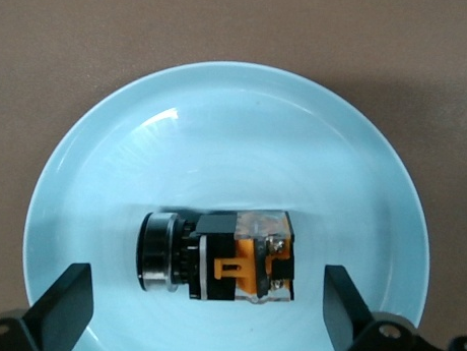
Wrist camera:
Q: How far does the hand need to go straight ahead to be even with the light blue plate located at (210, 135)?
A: 0.028 meters
